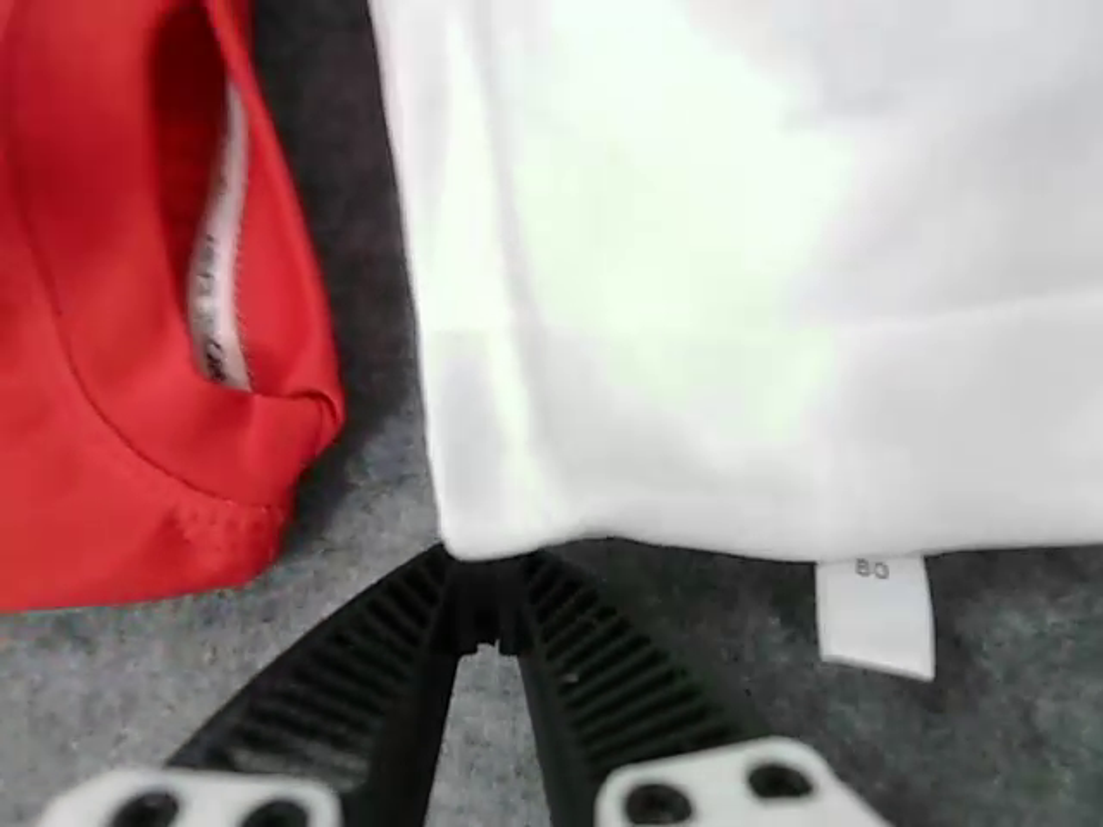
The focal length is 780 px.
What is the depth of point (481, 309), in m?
0.13
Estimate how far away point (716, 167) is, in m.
0.13
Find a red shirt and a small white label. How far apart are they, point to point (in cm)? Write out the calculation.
Red shirt: at (123, 345), depth ≈ 13.4 cm
Small white label: at (874, 612), depth ≈ 12.2 cm
Gap in the image plane ≈ 13.0 cm
Depth gap = 13.4 - 12.2 = 1.2 cm
Distance = √(gap in the image plane² + depth gap²) = √(13.0² + 1.2²) = 13.1 cm
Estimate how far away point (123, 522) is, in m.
0.13
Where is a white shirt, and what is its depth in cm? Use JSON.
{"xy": [690, 309], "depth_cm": 12.6}
